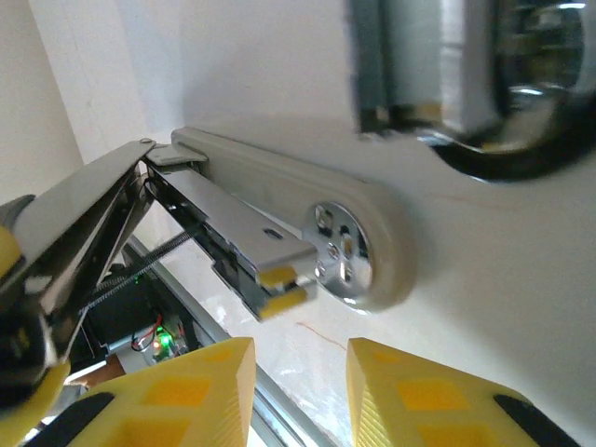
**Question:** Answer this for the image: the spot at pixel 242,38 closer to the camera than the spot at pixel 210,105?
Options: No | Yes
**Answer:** Yes

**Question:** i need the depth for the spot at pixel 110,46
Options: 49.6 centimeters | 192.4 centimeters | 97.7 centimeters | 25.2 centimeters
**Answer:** 25.2 centimeters

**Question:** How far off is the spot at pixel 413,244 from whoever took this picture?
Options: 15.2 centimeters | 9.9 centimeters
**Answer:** 9.9 centimeters

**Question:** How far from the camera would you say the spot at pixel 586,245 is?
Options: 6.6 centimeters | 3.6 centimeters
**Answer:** 6.6 centimeters

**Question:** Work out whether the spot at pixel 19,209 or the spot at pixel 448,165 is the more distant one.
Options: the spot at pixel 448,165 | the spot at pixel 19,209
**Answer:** the spot at pixel 19,209

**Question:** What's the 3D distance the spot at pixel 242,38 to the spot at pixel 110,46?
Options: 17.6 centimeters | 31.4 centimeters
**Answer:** 17.6 centimeters

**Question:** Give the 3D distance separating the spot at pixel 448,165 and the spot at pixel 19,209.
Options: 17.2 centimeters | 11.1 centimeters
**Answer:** 11.1 centimeters

